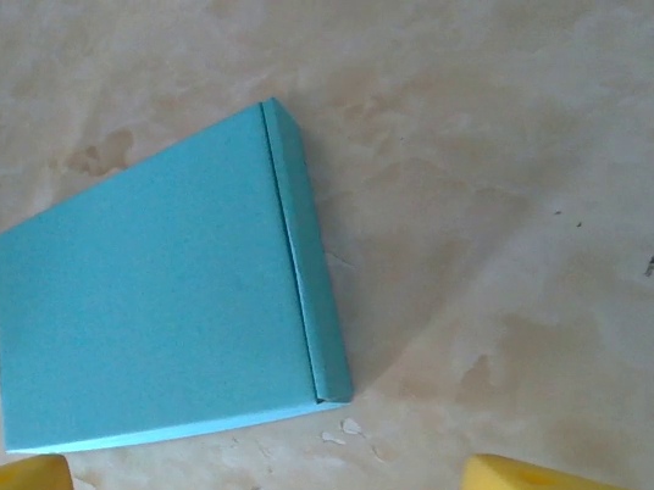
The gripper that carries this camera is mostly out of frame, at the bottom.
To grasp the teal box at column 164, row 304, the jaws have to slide left.
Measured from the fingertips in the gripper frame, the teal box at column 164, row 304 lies 45 mm to the left, 24 mm down and 125 mm forward.
